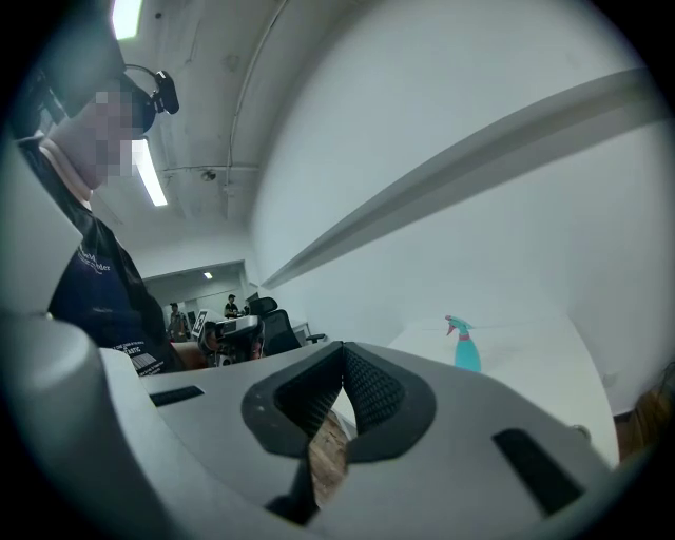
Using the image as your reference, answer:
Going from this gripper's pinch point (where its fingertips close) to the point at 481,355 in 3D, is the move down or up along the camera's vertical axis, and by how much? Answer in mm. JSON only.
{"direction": "down", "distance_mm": 252}

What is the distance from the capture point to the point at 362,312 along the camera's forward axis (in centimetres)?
108.0

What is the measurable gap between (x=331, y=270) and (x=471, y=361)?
1.059 metres

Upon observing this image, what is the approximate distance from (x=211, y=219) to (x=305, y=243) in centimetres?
291.3

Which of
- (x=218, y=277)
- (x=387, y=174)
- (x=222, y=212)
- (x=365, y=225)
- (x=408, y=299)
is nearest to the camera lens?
(x=387, y=174)

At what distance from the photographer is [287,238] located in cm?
143.1

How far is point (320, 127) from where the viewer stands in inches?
32.58

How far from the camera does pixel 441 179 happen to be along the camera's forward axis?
0.562 meters

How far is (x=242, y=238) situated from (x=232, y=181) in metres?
1.285

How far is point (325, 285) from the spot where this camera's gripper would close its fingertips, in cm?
127.8

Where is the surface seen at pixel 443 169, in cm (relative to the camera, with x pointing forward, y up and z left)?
(53.7, 40.1, -41.6)

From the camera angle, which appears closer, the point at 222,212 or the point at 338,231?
the point at 338,231

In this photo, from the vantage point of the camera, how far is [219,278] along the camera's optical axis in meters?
4.118

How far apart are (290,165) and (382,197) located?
0.958 m

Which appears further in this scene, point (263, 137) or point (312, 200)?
point (263, 137)

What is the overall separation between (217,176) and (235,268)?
10.557ft

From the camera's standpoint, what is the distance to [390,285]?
86.1cm

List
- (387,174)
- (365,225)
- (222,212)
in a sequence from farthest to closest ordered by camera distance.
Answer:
(222,212) > (365,225) > (387,174)

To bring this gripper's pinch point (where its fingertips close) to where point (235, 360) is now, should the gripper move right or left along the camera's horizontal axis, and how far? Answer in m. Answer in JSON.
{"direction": "left", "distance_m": 0.203}

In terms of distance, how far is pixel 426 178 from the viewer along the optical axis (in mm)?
598

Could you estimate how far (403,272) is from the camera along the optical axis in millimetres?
788

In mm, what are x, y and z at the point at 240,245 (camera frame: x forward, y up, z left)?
(2916, 419, 2091)

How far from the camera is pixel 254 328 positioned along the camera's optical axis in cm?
24.7

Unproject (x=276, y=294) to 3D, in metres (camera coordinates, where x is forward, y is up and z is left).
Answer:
(2.629, -0.508, 1.157)

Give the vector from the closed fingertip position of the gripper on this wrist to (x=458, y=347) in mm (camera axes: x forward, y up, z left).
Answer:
(265, -184, -339)

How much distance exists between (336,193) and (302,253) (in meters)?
0.681

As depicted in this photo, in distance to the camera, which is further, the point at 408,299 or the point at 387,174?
the point at 408,299
